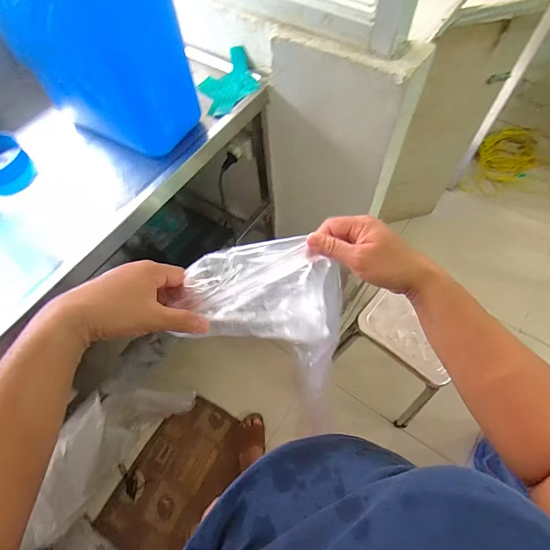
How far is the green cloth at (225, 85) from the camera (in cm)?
77.7
